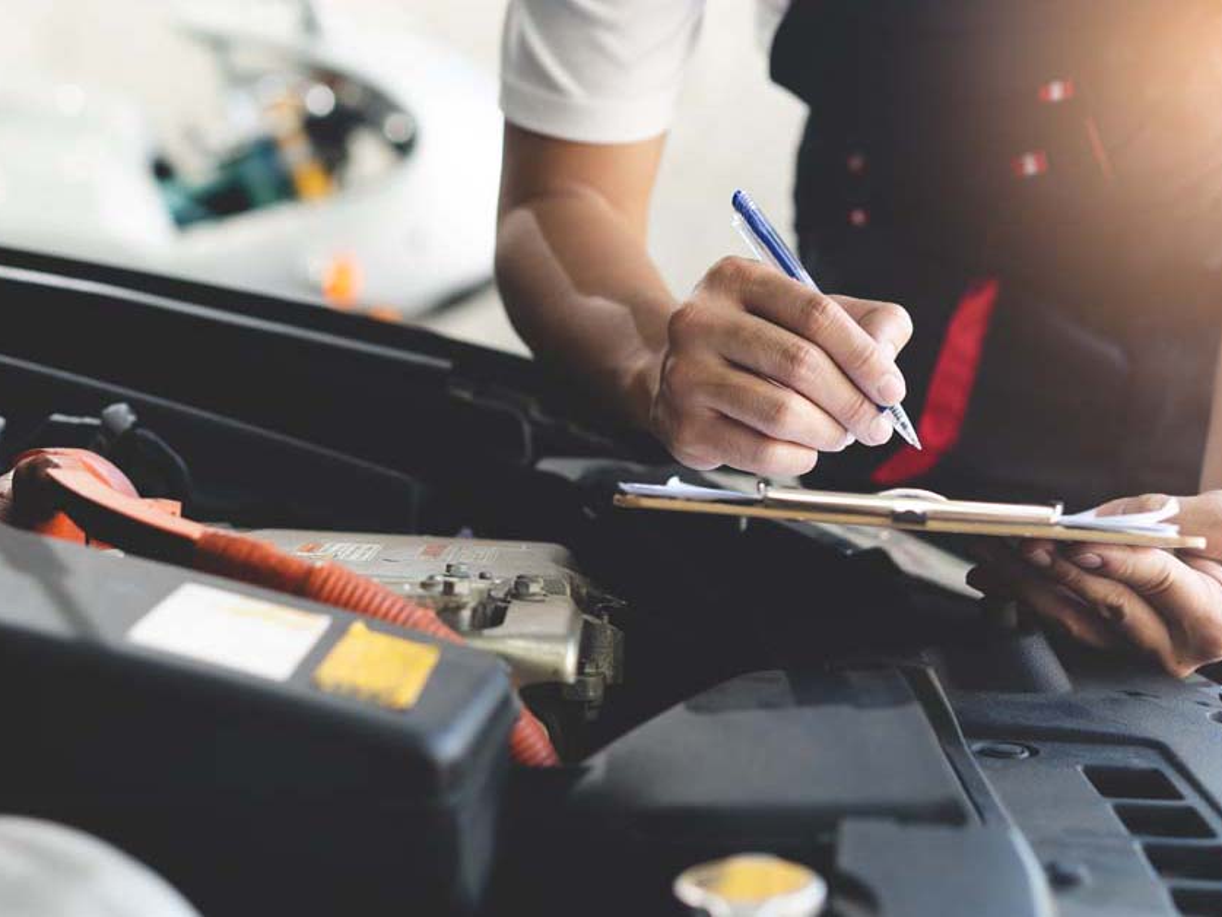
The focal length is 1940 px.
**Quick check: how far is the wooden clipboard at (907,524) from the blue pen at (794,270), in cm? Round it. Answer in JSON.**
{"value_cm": 21}

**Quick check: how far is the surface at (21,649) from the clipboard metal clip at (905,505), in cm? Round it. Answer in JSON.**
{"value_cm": 35}

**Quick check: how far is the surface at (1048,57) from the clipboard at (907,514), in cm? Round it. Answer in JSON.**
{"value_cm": 51}

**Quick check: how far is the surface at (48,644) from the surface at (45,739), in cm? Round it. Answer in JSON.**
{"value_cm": 3}

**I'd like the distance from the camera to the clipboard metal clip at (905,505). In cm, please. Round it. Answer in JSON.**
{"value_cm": 79}

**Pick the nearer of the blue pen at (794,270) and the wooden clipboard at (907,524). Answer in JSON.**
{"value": "wooden clipboard"}

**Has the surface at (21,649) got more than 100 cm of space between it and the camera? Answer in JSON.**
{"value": false}

